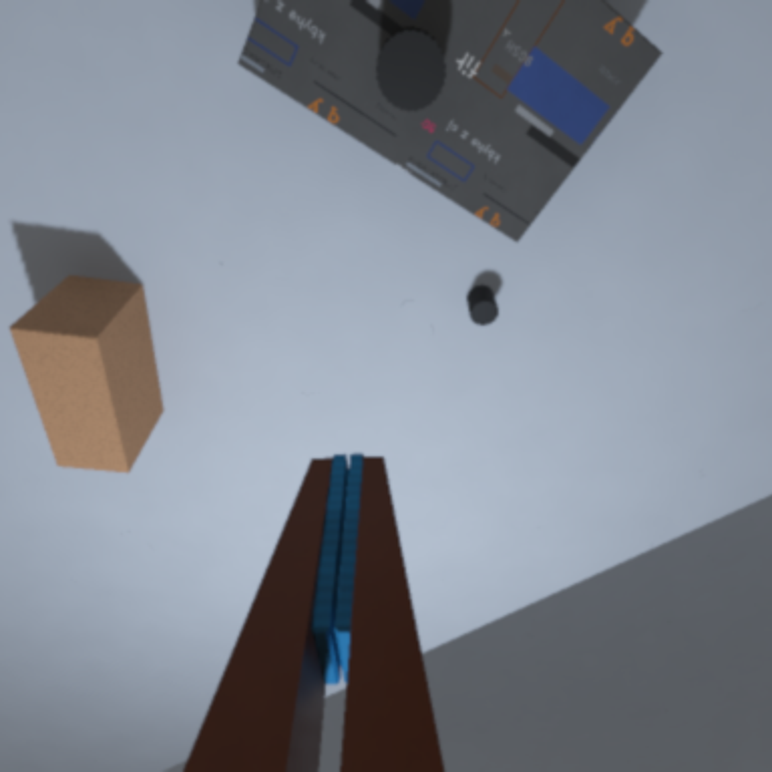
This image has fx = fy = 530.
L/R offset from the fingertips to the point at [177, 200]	Left: 0.129 m.
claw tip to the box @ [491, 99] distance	0.225 m.
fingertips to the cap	0.198 m.
